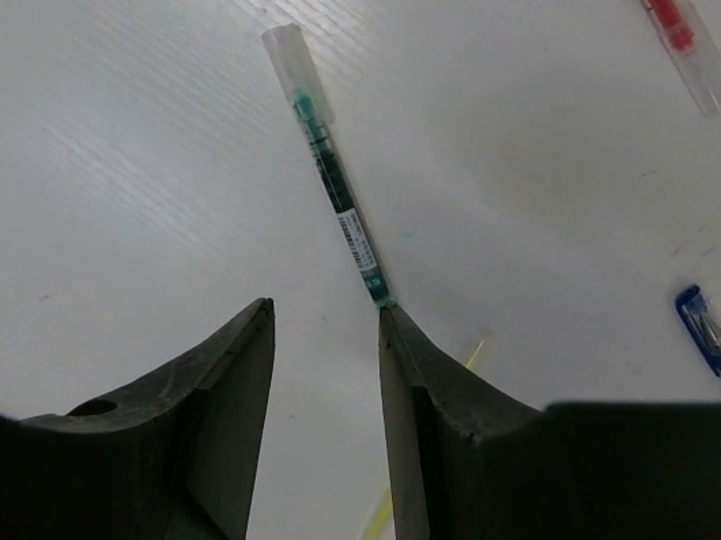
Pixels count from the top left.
What is the lateral distance, with direction, from the gripper tips to the blue pen at (716, 346)? No need to be exact.

7 inches to the right, more or less.

What is the lateral distance, with direction, from the gripper tips to the red pen at (694, 53)? No need to be exact.

6 inches to the right, more or less.

Determine whether the green pen at (286, 46) is within 12 inches of the end-effector fingertips. Write 1 for yes and 0 for no.

1

If the end effector travels 3 inches straight along where it's pointed, does it stop short of the red pen at (694, 53)? Write 1 for yes and 0 for no.

1

At what distance from the camera does the blue pen at (716, 346) appear? No need to be exact.

Approximately 10 inches.

